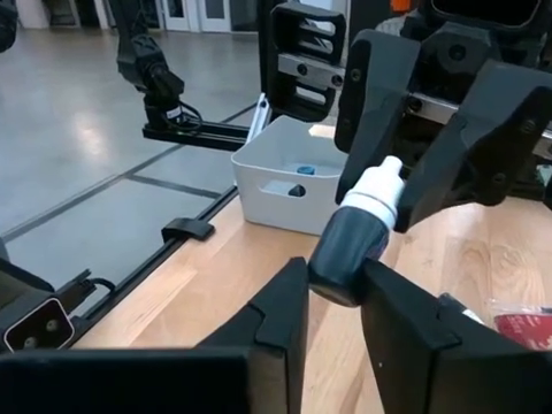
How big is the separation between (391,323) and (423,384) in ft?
0.051

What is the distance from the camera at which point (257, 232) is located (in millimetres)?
448

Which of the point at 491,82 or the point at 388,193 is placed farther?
the point at 491,82

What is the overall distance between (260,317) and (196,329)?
0.277 metres

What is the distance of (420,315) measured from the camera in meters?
0.068

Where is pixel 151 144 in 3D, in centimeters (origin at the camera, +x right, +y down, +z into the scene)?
(-101.5, -51.1, 309.0)

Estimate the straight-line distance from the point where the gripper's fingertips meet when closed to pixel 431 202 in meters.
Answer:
0.046

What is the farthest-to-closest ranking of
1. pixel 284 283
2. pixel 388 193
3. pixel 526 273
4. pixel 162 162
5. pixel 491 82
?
1. pixel 162 162
2. pixel 526 273
3. pixel 491 82
4. pixel 388 193
5. pixel 284 283

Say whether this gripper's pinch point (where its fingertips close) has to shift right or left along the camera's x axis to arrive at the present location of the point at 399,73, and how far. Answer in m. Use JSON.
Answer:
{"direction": "right", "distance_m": 0.034}

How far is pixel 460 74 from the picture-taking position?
16.1 centimetres

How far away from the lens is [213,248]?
0.424 meters

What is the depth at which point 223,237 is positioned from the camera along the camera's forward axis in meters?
0.441

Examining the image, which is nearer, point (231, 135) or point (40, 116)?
point (231, 135)

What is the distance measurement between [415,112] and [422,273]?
248 mm

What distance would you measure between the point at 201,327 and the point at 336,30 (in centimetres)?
25.8

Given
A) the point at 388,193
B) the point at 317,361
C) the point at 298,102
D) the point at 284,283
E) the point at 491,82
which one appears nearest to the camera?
the point at 284,283

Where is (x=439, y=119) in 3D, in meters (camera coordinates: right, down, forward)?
(0.074, -0.040, 0.164)

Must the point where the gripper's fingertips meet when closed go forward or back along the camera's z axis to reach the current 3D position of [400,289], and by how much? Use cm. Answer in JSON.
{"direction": "back", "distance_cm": 2.7}

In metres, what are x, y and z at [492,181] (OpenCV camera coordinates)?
(0.094, -0.011, 0.155)

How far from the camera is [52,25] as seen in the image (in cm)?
553.3

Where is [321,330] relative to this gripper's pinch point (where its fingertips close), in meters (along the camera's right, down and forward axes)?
(0.023, 0.087, 0.209)

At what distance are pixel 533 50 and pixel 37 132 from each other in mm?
3959

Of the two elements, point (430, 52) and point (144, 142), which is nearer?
point (430, 52)

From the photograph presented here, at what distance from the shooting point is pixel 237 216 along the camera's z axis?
1.575 ft

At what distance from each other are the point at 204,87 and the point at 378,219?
3.973 meters

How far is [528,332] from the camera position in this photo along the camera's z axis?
282mm

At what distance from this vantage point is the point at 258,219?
0.457m
